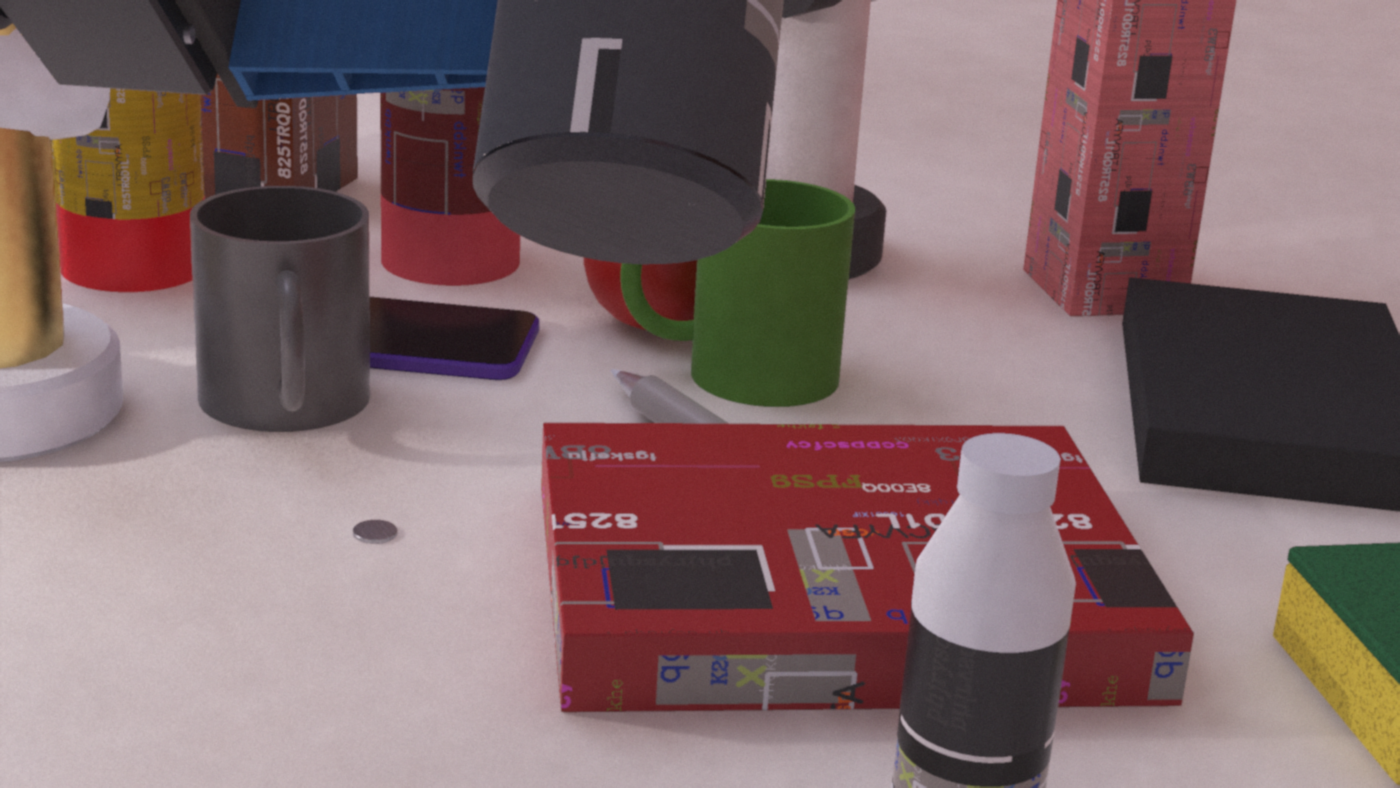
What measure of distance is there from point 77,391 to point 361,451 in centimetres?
12.4

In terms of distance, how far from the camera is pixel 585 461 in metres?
0.87

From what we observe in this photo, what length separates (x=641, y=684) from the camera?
0.76 m

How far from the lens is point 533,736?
2.433 ft

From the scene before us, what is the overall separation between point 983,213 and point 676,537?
0.54 metres

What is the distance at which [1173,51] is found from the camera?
1.09m

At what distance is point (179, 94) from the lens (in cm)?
107.5

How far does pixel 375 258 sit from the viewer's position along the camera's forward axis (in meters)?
1.17

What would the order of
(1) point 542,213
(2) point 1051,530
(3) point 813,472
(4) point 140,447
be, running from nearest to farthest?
(1) point 542,213, (2) point 1051,530, (3) point 813,472, (4) point 140,447

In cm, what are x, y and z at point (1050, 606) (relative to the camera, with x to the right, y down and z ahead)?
(10.7, 6.5, 65.0)

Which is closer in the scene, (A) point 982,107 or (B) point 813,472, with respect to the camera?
(B) point 813,472

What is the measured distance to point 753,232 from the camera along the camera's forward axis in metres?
0.98

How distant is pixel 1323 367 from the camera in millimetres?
1023

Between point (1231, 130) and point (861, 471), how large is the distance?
0.72m

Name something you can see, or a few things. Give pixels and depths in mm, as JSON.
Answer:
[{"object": "box", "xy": [1264, 393], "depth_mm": 989}, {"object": "coin", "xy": [374, 531], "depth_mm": 869}]

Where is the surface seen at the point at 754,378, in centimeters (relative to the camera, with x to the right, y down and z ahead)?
(2.6, -0.7, 100.6)

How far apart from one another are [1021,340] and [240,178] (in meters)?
0.46

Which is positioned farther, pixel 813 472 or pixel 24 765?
pixel 813 472
